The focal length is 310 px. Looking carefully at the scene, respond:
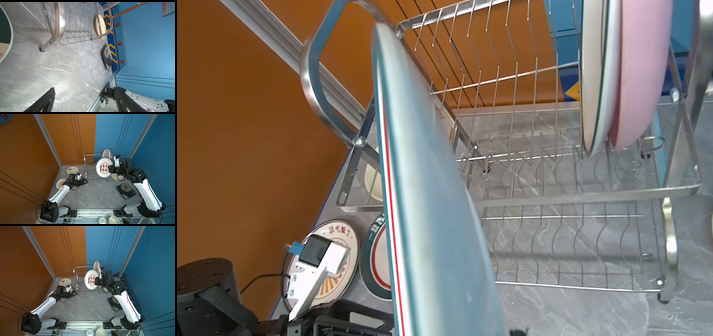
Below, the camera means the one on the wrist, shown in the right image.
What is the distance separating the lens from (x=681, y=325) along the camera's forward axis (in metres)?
0.37

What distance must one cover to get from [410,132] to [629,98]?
0.455 ft

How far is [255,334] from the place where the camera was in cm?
36.1

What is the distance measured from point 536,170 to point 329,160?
23.47 inches

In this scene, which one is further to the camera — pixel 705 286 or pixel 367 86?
pixel 367 86

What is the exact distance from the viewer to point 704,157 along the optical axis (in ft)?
1.49

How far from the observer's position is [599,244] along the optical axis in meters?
0.47

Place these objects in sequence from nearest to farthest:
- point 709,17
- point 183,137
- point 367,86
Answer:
point 709,17, point 183,137, point 367,86

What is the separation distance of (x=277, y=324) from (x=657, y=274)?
1.628ft

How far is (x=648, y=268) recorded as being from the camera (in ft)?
1.39

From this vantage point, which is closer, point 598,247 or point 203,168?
point 598,247

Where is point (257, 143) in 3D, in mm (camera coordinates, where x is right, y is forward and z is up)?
(-414, 777, 50)

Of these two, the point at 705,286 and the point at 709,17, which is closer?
the point at 709,17

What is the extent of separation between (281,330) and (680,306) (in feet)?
1.65

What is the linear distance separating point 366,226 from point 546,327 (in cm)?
45.2

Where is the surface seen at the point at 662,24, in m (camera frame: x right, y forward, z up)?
(0.107, 0.137, 0.066)

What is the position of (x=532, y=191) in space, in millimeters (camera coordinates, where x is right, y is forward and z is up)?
(172, 580, -42)

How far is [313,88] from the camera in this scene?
308 mm

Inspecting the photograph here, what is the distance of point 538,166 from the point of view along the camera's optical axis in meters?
0.60

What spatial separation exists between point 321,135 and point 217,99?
9.34 inches

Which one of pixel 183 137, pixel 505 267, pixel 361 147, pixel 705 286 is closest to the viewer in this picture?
pixel 361 147

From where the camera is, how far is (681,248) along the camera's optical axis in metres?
0.41

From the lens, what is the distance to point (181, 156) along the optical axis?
0.67 metres
